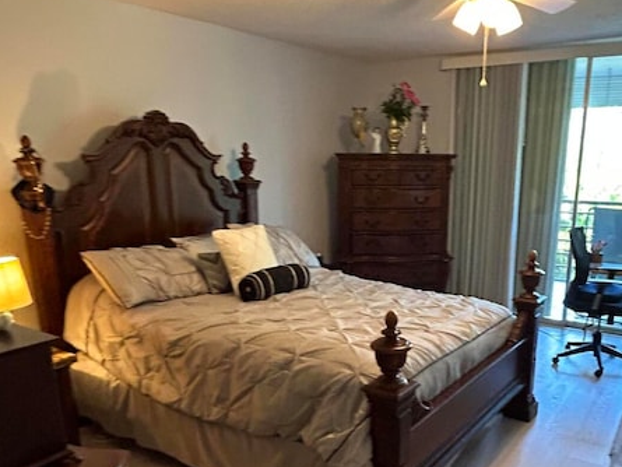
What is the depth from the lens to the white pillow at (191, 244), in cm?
349.2
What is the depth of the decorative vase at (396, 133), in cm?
466.8
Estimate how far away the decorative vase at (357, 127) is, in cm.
475.8
